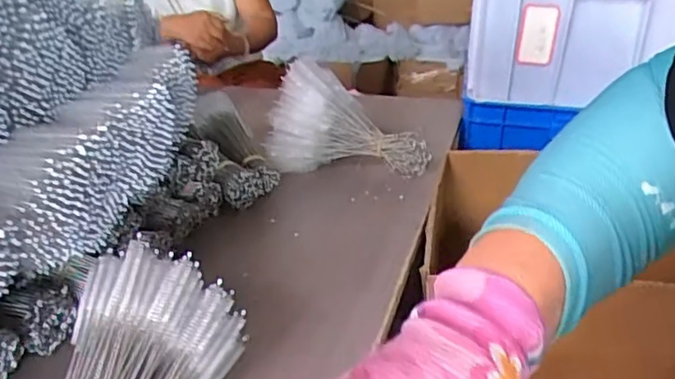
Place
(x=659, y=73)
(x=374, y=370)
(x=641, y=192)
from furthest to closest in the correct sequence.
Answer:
(x=659, y=73) → (x=641, y=192) → (x=374, y=370)

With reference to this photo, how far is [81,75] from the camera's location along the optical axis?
1.677 feet

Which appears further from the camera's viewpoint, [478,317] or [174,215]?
[174,215]

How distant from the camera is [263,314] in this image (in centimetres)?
50.9

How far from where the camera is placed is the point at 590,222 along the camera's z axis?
0.270 metres

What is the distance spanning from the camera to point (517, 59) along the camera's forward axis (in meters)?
0.977

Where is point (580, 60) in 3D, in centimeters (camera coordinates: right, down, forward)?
(38.8, -20.6, 96.3)

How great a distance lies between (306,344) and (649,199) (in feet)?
0.960

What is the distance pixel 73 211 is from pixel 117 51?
213 millimetres

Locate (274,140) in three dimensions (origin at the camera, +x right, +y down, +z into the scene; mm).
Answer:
(-83, -64, 796)

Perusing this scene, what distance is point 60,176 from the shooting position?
398 millimetres

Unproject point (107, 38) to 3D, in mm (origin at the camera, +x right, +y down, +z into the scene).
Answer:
(-211, -139, 556)

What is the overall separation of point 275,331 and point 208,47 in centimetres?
105.6

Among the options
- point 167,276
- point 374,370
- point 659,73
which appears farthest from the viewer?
point 167,276

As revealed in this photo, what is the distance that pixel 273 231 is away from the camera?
26.02 inches

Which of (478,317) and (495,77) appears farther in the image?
(495,77)

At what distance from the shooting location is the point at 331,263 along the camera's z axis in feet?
1.994

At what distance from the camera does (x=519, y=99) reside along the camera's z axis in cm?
100.3

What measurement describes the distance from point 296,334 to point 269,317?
2.8cm

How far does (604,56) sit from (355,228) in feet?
1.892

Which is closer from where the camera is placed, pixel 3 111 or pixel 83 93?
pixel 3 111

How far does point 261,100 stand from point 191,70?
0.746 meters

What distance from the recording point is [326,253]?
62.9 centimetres
